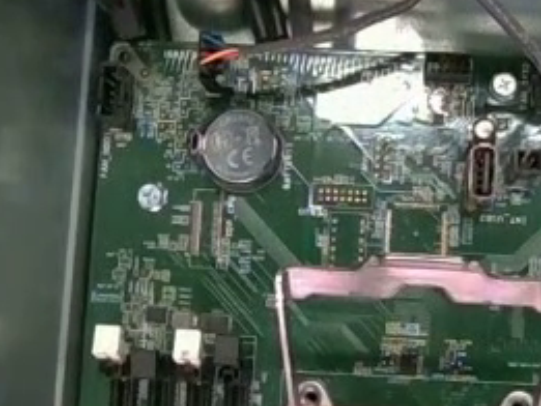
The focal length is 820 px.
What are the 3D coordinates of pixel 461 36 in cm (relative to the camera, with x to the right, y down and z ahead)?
(5.6, -4.9, 24.0)

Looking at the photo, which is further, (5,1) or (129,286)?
(129,286)

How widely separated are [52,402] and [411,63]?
132 mm

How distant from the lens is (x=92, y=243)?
0.235m

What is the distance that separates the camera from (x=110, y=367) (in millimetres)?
213

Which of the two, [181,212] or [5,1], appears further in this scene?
[181,212]

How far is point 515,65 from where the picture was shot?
0.224 meters

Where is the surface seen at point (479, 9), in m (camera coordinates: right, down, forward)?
(0.061, -0.057, 0.241)

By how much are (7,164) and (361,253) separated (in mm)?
89

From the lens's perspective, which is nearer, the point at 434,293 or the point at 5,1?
the point at 5,1

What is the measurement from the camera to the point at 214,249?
0.228 m

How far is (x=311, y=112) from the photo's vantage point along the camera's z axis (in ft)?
0.757

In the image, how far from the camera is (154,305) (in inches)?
8.99

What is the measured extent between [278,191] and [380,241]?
1.22 inches

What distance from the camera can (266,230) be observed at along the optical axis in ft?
0.745

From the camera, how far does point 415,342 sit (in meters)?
0.215

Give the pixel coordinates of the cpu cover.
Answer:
[425, 278]

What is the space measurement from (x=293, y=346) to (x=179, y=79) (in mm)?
81
